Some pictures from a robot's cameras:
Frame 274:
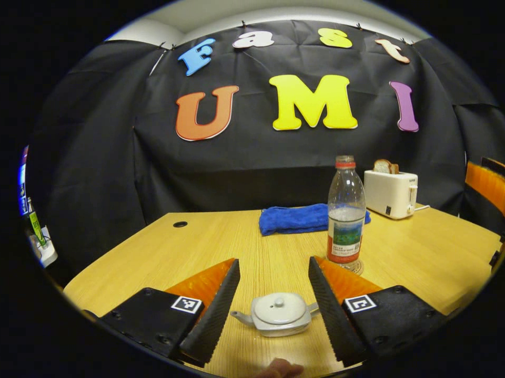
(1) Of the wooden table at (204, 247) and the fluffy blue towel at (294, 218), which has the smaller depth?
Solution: The wooden table
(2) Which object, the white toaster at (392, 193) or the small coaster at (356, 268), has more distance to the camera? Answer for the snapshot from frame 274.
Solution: The white toaster
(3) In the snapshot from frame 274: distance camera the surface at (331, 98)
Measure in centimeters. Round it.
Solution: Approx. 52 centimeters
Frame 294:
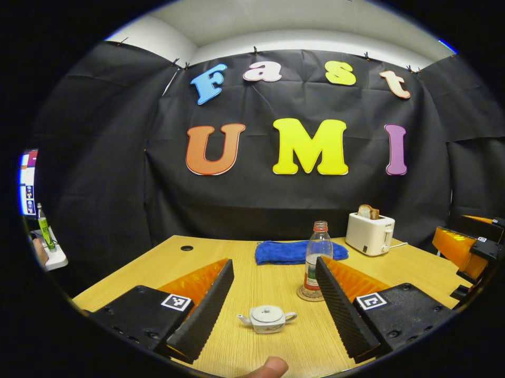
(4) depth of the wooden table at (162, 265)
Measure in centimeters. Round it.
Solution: Approx. 44 centimeters
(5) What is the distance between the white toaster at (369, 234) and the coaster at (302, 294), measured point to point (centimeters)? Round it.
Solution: Approx. 34 centimeters
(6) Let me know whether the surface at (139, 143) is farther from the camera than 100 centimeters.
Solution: No
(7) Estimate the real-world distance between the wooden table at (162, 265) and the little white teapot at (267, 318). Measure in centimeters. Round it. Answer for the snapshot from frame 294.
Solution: Approx. 41 centimeters
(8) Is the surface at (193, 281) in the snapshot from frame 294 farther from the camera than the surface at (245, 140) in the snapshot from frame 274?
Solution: No
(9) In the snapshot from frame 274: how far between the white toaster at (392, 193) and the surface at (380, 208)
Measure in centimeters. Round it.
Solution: Approx. 8 centimeters
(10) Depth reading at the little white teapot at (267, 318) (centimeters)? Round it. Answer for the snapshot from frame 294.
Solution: Approx. 18 centimeters
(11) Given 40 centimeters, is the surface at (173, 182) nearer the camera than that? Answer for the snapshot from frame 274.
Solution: No
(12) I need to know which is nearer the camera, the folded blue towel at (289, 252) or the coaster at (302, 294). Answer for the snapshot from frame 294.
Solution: The coaster
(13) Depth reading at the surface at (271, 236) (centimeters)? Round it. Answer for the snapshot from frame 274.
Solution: Approx. 42 centimeters
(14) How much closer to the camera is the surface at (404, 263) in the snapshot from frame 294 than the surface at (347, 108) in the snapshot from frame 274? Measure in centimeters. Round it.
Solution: 18 centimeters
